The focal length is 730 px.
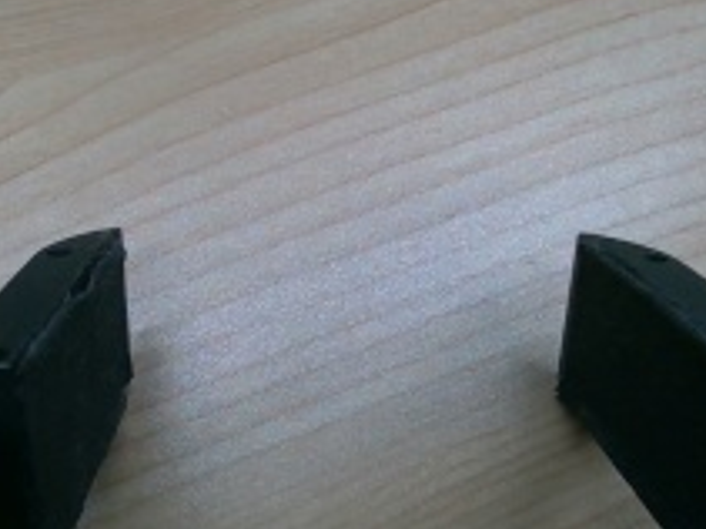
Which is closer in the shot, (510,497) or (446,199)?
(510,497)

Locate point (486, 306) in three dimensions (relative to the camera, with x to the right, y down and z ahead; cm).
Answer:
(2.0, 0.6, 11.5)

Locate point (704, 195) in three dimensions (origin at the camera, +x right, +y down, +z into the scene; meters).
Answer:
(0.059, -0.012, 0.129)

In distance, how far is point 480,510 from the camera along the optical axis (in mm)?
100

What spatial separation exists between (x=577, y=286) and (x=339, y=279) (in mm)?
37

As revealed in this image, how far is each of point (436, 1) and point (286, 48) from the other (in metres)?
0.033

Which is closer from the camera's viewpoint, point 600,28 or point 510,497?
point 510,497

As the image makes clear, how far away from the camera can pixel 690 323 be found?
0.072 m

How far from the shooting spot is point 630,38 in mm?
146

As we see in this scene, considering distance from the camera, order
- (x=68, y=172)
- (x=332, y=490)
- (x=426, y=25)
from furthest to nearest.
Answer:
(x=426, y=25) > (x=68, y=172) > (x=332, y=490)

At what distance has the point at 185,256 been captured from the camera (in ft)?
0.375

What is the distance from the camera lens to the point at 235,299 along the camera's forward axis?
112 mm

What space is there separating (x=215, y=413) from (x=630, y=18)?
4.43 inches

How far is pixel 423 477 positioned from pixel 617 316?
35mm

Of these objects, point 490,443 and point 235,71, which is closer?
point 490,443

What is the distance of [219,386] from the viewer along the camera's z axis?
10.5cm

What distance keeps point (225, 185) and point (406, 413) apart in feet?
0.156

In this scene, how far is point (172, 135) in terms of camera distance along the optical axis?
0.125 metres

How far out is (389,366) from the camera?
10.9 cm

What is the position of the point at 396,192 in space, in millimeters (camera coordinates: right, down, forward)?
(7, -12, 124)

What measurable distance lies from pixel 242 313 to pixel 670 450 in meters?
0.061

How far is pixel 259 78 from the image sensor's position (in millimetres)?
133

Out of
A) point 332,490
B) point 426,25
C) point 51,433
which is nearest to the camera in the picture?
point 51,433
